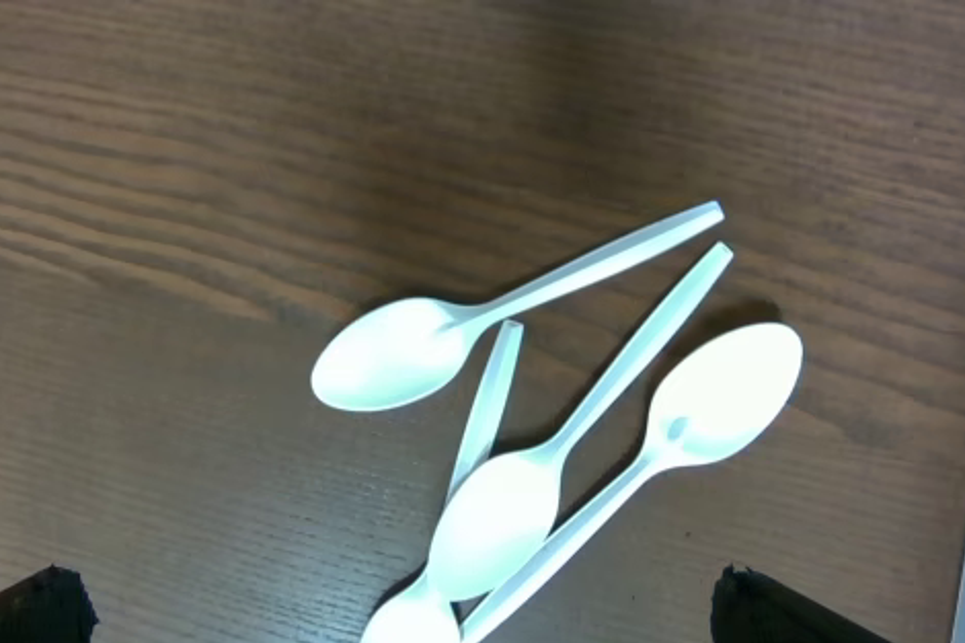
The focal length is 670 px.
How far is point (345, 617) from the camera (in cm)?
25.6
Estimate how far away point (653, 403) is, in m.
0.24
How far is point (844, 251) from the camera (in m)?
0.25
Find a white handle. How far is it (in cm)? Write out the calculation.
Position in the image: (660, 237)
Edge pixels: (476, 317), (721, 211)
Apparent size = sqrt((721 - 476)**2 + (317 - 211)**2) = 267 px
Actual size ~ 10.2 cm
Distance from the camera = focal length * actual size / apparent size = 670 * 10.2 / 267 = 25.6 cm
